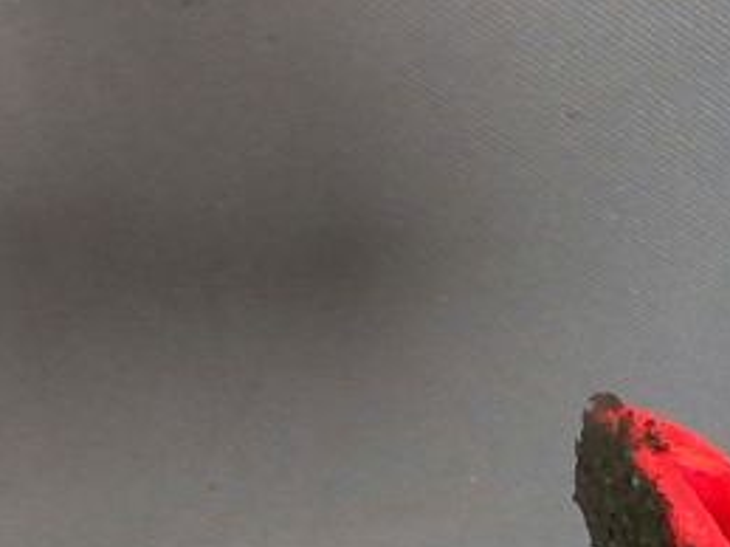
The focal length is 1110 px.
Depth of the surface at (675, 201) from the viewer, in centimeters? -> 22.3 cm
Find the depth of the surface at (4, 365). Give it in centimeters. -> 20.0 cm
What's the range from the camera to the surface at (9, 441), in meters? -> 0.208 m
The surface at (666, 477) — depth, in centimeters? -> 8.9 cm
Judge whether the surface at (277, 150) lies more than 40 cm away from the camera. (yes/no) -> No
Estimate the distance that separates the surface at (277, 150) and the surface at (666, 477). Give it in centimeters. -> 11.8 cm
